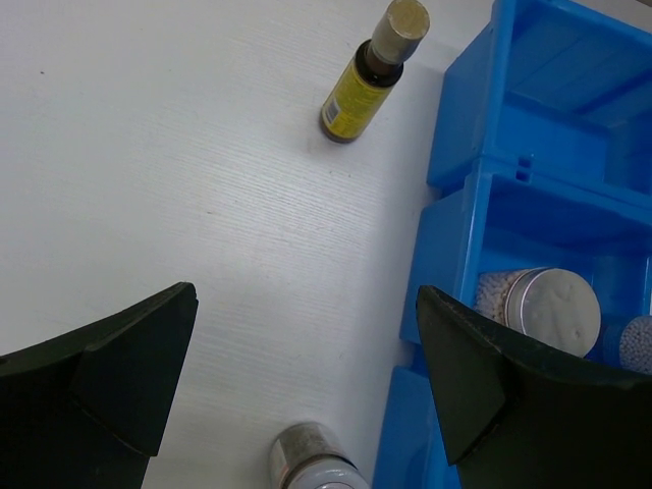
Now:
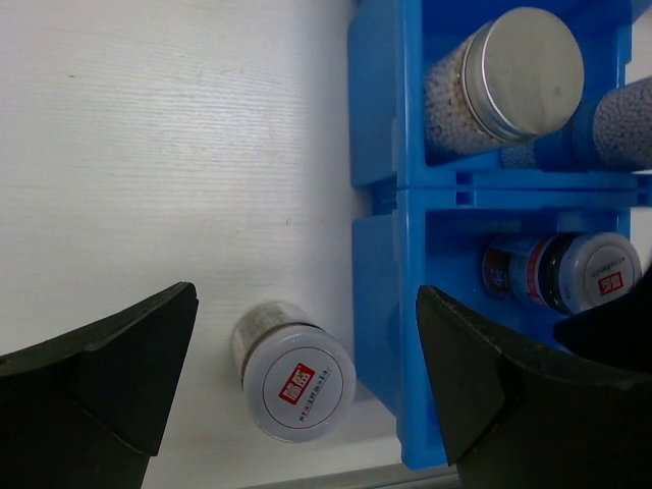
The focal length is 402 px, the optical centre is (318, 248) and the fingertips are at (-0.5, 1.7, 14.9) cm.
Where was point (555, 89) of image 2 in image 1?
[576, 331]
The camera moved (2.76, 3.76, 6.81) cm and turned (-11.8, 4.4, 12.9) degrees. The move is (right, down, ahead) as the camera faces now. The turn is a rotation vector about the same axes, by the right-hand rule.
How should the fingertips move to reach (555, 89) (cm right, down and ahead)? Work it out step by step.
Same point in image 1: (576, 331)
Lens distortion: small
With the camera's turn undone = (576, 331) rotated by (11.8, -4.4, -12.9) degrees = (535, 193)
Parallax in y = 193 - 89 = 104 px
Pixels from centre = 193 - 248 = -55 px
Depth = (focal length * move down - pixels from centre * move ahead) / parallax = (402 * 3.76 - (-55) * 6.81) / 104 = (1511.52 - (-374.55)) / 104 = 1886.07 / 104 = 18.1 cm
Right of the camera ~ 10.9 cm
Down from the camera ~ -7.3 cm
Offset = (right, down, depth) - fingertips = (10.9, -7.3, 18.1) - (-0.5, 1.7, 14.9) = (11.4, -9.0, 3.2) cm
Between the fingers? no
